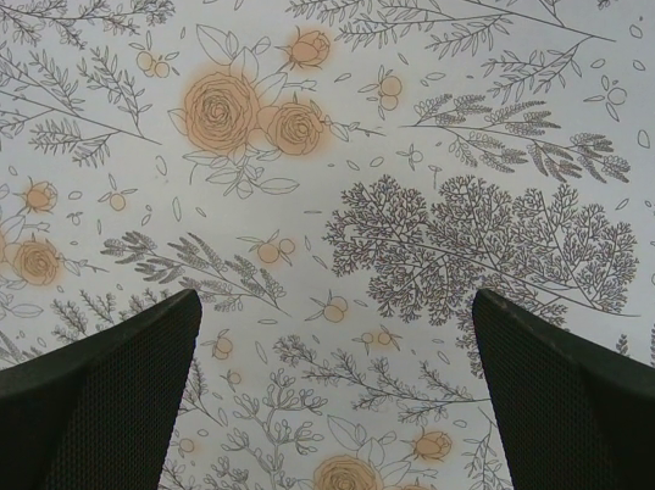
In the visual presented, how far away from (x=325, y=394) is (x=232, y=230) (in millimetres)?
104

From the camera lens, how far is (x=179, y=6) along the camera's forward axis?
0.24m

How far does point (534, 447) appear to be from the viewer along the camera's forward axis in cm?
10.2

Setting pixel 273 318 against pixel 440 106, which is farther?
pixel 273 318

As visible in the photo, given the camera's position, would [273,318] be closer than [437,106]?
No

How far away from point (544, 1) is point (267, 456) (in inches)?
11.02

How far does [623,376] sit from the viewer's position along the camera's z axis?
0.265ft

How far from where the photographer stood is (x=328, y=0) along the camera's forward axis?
231 mm

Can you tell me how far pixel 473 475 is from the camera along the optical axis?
0.865 feet

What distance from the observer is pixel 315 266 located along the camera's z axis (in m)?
0.26

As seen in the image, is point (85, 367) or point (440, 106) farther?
point (440, 106)

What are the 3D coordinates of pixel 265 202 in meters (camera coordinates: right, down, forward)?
(-0.033, -0.022, 0.254)

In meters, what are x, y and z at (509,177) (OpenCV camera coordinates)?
(0.090, -0.033, 0.233)

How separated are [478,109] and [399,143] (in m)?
0.04

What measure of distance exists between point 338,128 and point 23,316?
0.22 m

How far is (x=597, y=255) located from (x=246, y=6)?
214mm

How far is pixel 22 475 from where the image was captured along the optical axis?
69 millimetres

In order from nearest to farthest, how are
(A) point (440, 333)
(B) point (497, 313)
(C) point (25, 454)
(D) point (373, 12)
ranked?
(C) point (25, 454) → (B) point (497, 313) → (D) point (373, 12) → (A) point (440, 333)

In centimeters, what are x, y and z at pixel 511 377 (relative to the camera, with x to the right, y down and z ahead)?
(4.5, 3.2, 11.6)

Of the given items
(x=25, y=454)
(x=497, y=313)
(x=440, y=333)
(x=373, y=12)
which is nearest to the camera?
(x=25, y=454)

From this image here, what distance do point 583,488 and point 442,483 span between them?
0.21 metres

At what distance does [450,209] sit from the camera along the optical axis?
0.787 feet

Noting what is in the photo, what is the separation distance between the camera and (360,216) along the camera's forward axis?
248 millimetres
